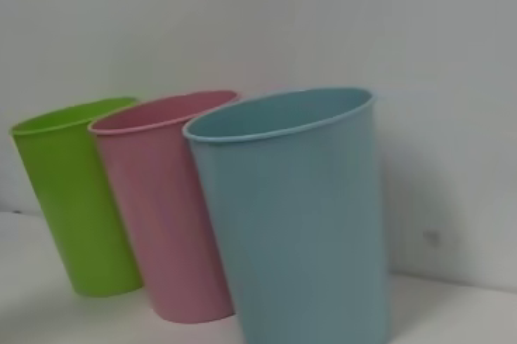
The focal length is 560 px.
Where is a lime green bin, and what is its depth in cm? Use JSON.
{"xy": [68, 174], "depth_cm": 64.5}
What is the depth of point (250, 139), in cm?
39.7
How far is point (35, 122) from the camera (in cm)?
74.8
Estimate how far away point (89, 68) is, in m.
0.775
